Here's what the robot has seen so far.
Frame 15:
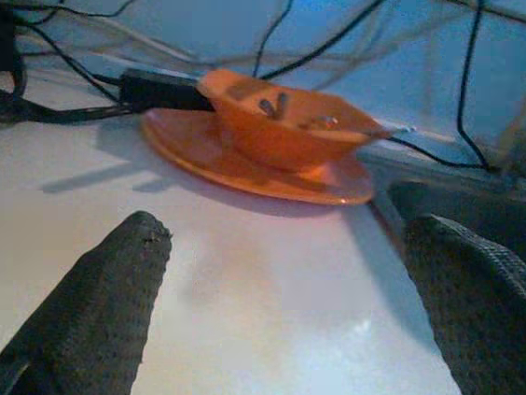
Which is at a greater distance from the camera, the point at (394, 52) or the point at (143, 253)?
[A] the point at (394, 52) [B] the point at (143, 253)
A
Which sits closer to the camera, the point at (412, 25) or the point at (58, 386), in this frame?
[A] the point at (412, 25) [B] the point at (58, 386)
B
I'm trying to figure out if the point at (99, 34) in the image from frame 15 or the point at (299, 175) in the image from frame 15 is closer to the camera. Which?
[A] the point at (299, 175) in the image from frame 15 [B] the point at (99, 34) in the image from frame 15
A
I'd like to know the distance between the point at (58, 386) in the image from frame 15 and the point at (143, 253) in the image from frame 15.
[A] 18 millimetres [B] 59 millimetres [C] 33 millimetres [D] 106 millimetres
C
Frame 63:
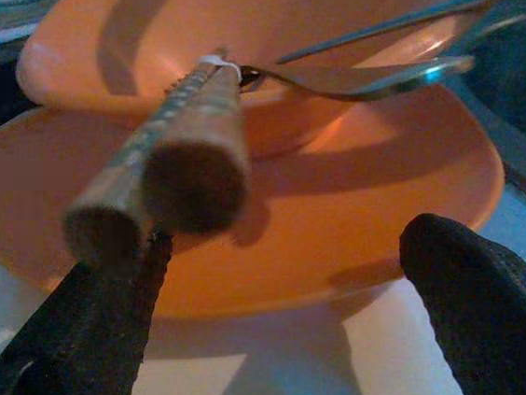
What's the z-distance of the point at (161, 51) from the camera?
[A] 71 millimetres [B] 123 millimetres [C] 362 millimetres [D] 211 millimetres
D
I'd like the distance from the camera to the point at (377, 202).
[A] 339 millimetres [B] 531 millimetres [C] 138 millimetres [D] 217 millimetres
C
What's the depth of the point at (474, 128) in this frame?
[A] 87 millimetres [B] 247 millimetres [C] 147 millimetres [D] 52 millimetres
C
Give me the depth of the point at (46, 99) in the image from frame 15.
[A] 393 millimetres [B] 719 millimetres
A
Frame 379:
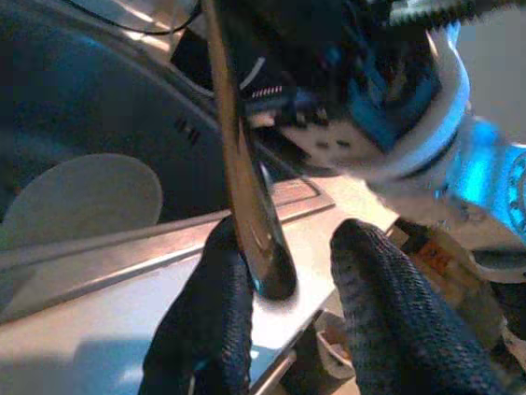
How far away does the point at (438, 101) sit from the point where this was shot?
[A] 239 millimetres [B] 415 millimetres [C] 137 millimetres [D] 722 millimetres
C
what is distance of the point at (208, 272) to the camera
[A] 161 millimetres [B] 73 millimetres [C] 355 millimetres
B
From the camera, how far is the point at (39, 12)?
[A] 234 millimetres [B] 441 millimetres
B
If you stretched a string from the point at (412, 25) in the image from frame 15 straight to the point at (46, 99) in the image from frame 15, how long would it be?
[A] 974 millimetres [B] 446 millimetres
B
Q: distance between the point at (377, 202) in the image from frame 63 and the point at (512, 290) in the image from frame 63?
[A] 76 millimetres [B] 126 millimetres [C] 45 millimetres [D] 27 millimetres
A
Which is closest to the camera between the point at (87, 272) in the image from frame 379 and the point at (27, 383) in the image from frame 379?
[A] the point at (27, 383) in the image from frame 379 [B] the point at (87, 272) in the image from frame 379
A
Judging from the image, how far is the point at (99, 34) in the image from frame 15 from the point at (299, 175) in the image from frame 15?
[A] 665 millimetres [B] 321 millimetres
B
